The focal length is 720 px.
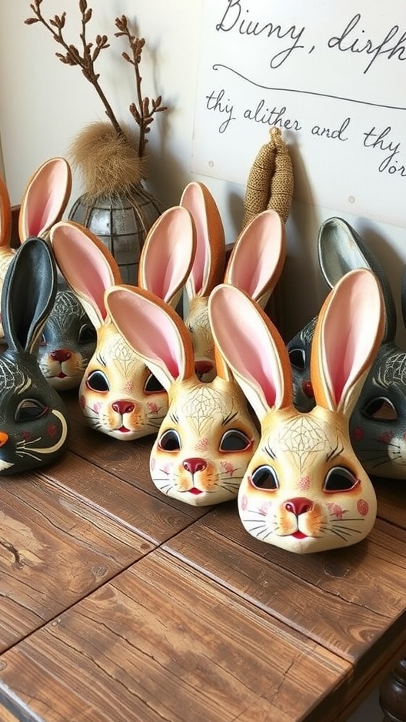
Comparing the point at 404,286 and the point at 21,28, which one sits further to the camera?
the point at 21,28

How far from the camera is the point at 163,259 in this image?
0.73m

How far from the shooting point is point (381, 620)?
21.5 inches

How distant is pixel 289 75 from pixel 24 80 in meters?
0.48

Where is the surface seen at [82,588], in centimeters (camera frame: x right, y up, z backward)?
(-10, -18, -58)

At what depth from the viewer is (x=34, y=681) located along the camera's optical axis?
499 millimetres

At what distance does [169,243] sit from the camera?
729 mm

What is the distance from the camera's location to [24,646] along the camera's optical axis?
20.7 inches

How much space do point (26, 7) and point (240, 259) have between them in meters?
0.57

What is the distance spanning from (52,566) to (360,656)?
254 mm

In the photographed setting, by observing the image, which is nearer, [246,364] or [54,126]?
[246,364]

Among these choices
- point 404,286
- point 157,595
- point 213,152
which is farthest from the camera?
point 213,152

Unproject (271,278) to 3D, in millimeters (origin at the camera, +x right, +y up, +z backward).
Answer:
(68, 82, -713)

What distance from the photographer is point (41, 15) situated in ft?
3.29

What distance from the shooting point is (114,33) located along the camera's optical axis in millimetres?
921

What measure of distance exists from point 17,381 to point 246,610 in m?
0.30

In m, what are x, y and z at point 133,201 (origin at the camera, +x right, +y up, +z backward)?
(-0.09, 0.20, -0.88)

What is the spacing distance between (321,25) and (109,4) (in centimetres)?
32

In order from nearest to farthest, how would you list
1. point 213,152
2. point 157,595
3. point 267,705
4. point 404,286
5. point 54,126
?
point 267,705, point 157,595, point 404,286, point 213,152, point 54,126

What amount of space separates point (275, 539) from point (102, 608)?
5.7 inches

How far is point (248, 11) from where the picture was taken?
79 centimetres

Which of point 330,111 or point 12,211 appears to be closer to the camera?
point 330,111

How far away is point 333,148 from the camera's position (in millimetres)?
775
